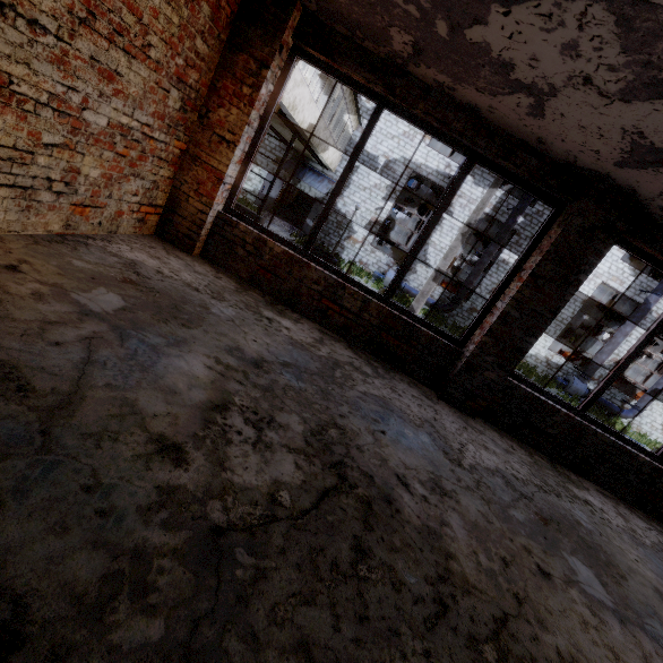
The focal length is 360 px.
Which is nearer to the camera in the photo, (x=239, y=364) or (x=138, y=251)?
(x=239, y=364)

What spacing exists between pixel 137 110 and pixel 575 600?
5585 mm

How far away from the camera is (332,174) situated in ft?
75.1

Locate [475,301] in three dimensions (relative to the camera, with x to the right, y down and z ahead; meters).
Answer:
(9.40, -1.96, 23.79)

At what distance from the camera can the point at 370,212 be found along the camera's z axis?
23.2 meters

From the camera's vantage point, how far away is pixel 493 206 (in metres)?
22.2

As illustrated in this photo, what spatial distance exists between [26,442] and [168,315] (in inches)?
68.8

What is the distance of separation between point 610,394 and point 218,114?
1137 inches

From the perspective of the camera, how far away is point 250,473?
2065mm

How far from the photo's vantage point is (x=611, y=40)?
7.64ft

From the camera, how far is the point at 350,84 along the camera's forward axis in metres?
4.47

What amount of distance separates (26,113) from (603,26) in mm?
3928

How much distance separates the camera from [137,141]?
3.78 m

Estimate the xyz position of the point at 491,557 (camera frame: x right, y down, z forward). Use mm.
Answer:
(1120, 1582, 2537)

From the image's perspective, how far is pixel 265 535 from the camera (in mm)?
1762

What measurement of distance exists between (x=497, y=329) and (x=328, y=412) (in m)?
2.76

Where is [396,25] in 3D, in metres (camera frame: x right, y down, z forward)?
(0.62, -2.91, 3.48)

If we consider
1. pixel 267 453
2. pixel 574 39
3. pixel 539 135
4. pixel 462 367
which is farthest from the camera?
pixel 462 367

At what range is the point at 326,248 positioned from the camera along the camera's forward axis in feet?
79.1

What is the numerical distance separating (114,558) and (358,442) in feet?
6.26

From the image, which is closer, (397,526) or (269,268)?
(397,526)

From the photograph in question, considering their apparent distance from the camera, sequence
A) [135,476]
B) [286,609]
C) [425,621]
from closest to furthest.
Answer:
[286,609], [135,476], [425,621]

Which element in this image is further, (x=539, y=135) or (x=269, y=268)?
(x=269, y=268)
